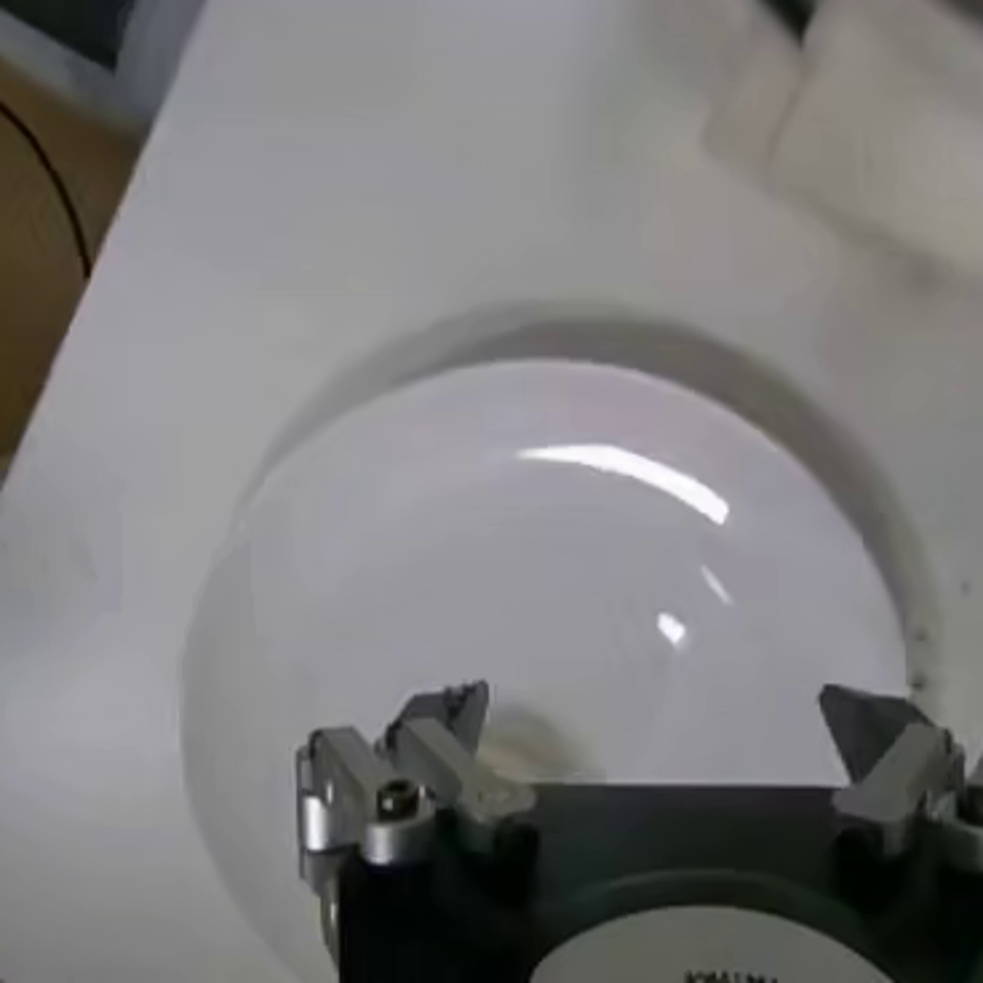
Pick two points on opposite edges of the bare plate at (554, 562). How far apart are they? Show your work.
Real span ≈ 28.8 cm
Edge pixels: (185, 652), (862, 539)
Span in the image = √((862 - 185)² + (652 - 539)²) = 686 px
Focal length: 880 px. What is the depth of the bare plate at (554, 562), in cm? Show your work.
Distance from the camera = focal length × real span / span in the image = 880 × 28.8 / 686 = 36.9 cm
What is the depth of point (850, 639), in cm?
37.5
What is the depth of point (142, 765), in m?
0.404
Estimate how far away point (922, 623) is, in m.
0.394
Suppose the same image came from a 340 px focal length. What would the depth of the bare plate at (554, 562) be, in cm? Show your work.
Distance from the camera = focal length × real span / span in the image = 340 × 28.8 / 686 = 14.3 cm
